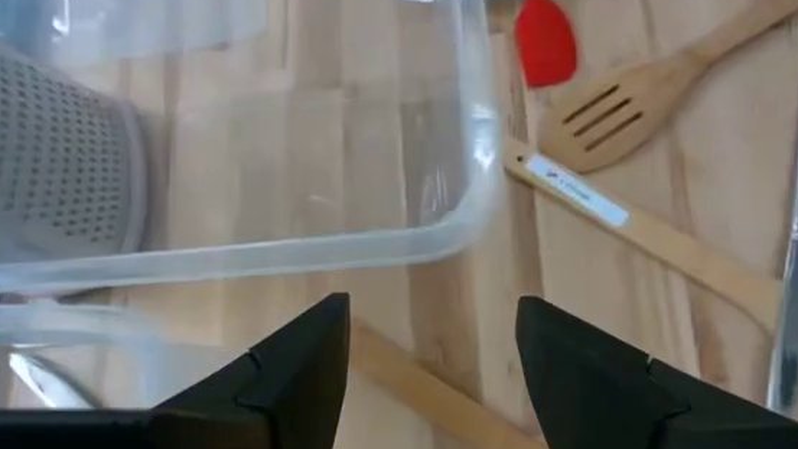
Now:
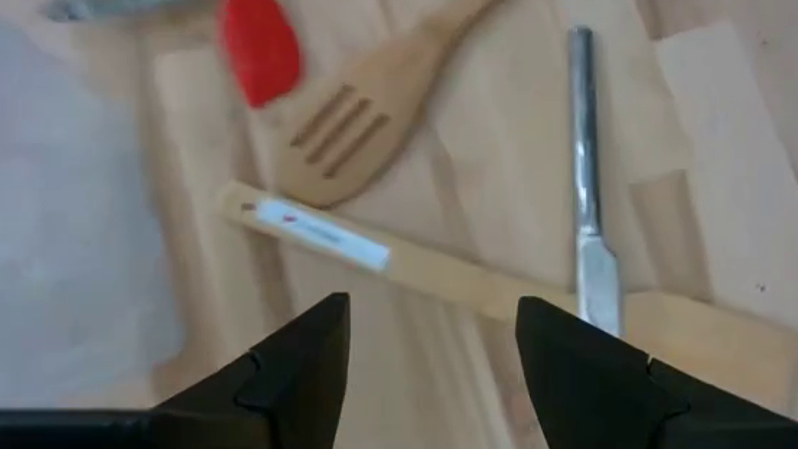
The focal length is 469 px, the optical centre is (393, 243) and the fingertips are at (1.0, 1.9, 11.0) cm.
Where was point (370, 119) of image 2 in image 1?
[629, 114]
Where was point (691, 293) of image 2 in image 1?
out of view
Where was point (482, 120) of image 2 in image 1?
[718, 132]
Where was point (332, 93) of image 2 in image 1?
[602, 89]
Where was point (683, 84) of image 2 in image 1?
out of view
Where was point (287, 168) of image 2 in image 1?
[555, 137]
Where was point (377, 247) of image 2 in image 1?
[618, 210]
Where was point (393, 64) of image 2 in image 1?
[655, 77]
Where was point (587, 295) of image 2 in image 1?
[790, 284]
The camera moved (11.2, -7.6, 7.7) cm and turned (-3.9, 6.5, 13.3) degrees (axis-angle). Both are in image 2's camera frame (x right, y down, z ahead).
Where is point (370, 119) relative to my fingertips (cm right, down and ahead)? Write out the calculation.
In image 1: (629, 114)
Lens distortion: small
With the camera's turn undone = (629, 114) rotated by (3.9, -6.5, -13.3) degrees = (533, 42)
Shift in x = 533 - 370 = 163 px
Pixels from centre = 533 - 393 = 140 px
Depth = (focal length × move right - pixels from centre × move ahead) / shift = (469 × 11.2 - 140 × 7.7) / 163 = (5252.8 - 1078) / 163 = 4174.8 / 163 = 25.6 cm
Right of the camera = (x - centre x) × depth / focal length = (370 - 393) × 25.6 / 469 = -1.3 cm
Down from the camera = (y - centre y) × depth / focal length = (119 - 243) × 25.6 / 469 = -6.8 cm
From the fingertips = (right, down, depth) - fingertips = (-1.3, -6.8, 25.6) - (1.0, 1.9, 11.0) = (-2.3, -8.7, 14.6) cm
Would the fingertips close on that exact spot? no
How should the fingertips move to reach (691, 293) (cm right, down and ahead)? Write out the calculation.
In image 1: out of view, so can't triangulate
Estimated depth ≈ 23.9 cm
Right of the camera ≈ 15.4 cm
Down from the camera ≈ 2.6 cm
From the fingertips = (right, down, depth) - fingertips = (15.4, 2.6, 23.9) - (1.0, 1.9, 11.0) = (14.4, 0.7, 12.9) cm
Would the fingertips close on that exact spot? no
